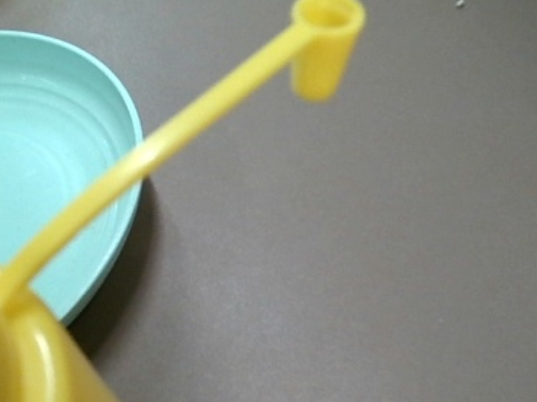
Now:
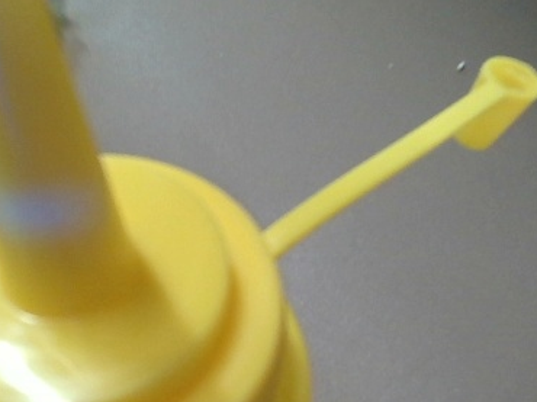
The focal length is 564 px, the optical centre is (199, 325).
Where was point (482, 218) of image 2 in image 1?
[476, 147]
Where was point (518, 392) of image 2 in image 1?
[512, 328]
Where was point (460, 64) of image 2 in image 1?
[459, 2]
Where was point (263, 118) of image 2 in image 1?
[242, 34]
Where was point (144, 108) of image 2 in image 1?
[111, 14]
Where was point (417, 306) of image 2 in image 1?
[398, 230]
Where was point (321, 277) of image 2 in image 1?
[290, 193]
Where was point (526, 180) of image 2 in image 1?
[525, 114]
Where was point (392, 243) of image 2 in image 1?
[375, 163]
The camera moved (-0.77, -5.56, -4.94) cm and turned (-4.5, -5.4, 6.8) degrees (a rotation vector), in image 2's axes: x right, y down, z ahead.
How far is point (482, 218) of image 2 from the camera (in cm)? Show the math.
Same point in image 1: (476, 147)
Lens distortion: small
With the camera's turn undone = (476, 147) rotated by (4.5, 5.4, -6.8) degrees = (527, 48)
Shift in y = 48 − 218 = -170 px
Pixels from centre = 48 − 325 = -277 px
Depth = (focal length × move down − pixels from centre × move ahead) ÷ shift = (564 × (-5.56) − (-277) × (-4.94)) ÷ (-170) = (-3135.84 − 1368.38) ÷ (-170) = -4504.22 ÷ (-170) = 26.5 cm
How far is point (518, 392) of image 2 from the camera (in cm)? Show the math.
Same point in image 1: (512, 328)
Lens distortion: small
With the camera's turn undone = (512, 328) rotated by (4.5, 5.4, -6.8) degrees = (583, 240)
Shift in y = 240 − 392 = -152 px
Pixels from centre = 240 − 325 = -85 px
Depth = (focal length × move down − pixels from centre × move ahead) ÷ shift = (564 × (-5.56) − (-85) × (-4.94)) ÷ (-152) = (-3135.84 − 419.9) ÷ (-152) = -3555.74 ÷ (-152) = 23.4 cm
